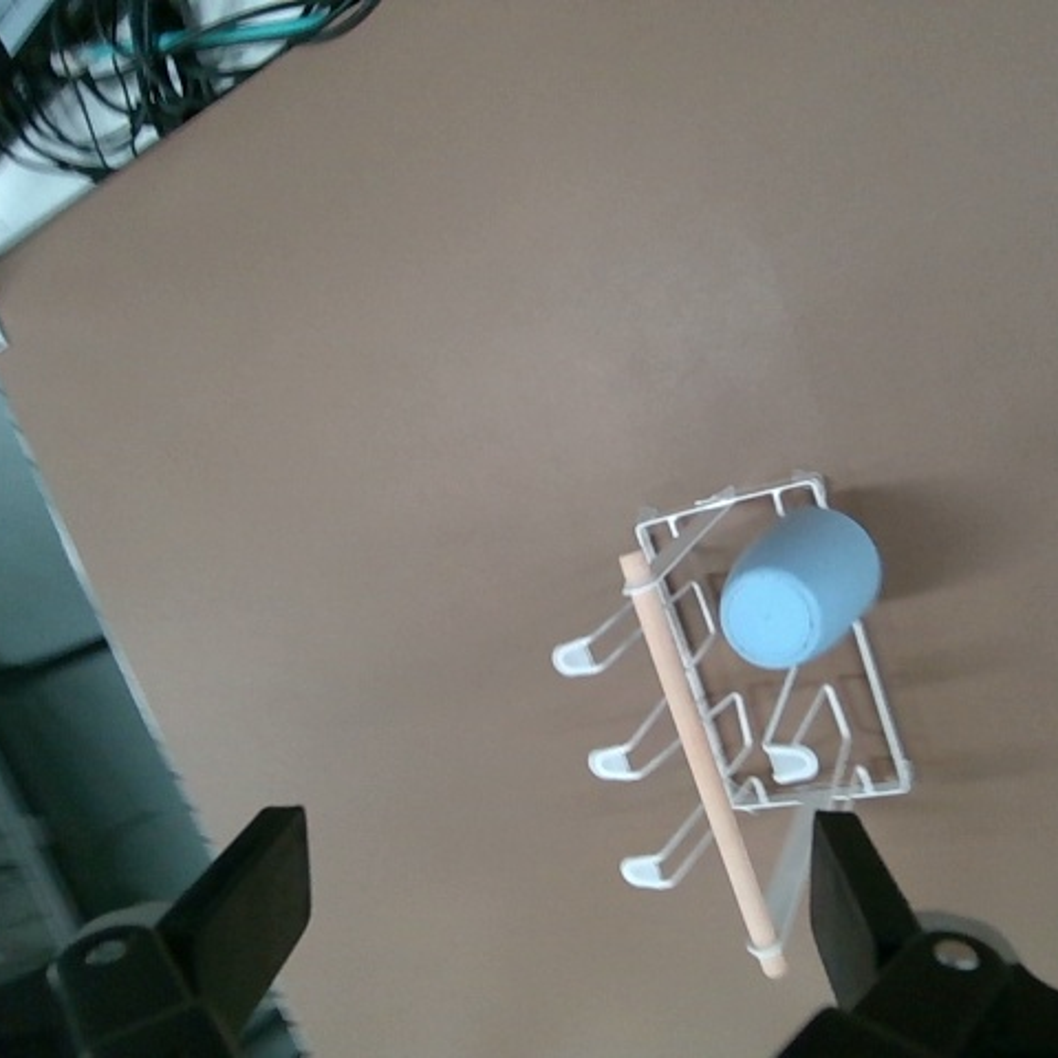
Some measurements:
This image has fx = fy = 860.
Ignore everything else; how wide is the light-blue cup seen at column 801, row 583?
Answer: Somewhere near 6.9 centimeters.
How far is the light wooden rod seen at column 695, row 761 from where the picture was taken?
Answer: That's 44.7 centimeters.
